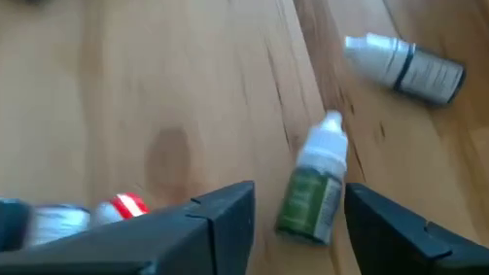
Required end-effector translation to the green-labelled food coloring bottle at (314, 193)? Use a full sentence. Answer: I can touch the green-labelled food coloring bottle at (314, 193) with my fingertips by moving 0.2 cm right, 0.5 cm up and 0.7 cm back.
